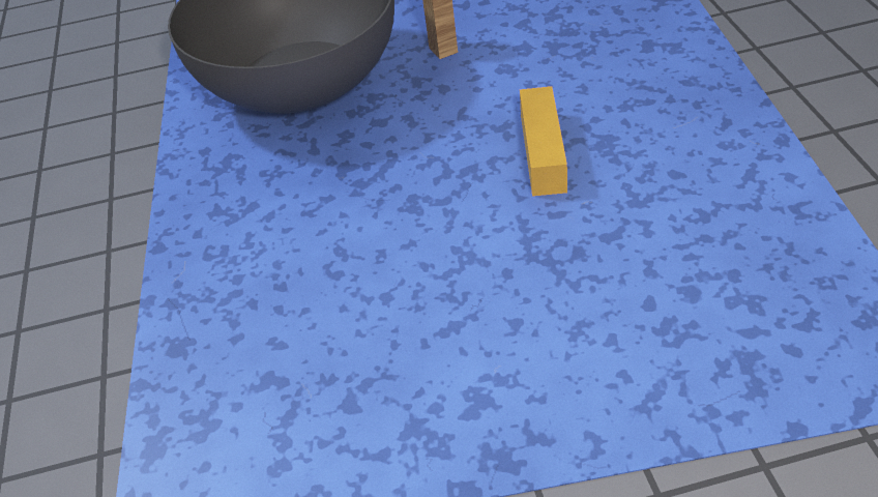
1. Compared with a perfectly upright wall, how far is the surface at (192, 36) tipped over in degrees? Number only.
20
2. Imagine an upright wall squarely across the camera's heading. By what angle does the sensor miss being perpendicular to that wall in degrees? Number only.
45
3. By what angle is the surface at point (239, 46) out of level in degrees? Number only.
45
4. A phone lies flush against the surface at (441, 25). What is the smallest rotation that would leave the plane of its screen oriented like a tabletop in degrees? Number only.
89
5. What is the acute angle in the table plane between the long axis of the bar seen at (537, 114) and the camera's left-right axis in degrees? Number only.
89
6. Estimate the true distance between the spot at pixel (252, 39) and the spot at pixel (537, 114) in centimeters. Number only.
21.0
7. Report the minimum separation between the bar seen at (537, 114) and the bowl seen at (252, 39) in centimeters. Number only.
8.3
